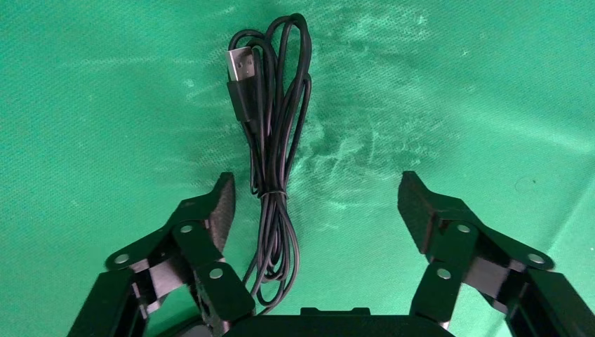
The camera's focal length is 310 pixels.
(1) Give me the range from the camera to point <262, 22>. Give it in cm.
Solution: Approximately 13.1 cm.
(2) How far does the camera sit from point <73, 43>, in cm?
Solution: It's 12.5 cm away.
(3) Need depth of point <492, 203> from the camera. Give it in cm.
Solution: Around 18.2 cm.
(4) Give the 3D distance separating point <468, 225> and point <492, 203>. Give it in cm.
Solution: Just about 9.2 cm.
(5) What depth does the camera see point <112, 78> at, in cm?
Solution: Roughly 13.1 cm.
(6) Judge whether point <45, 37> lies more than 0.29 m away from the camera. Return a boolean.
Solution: False
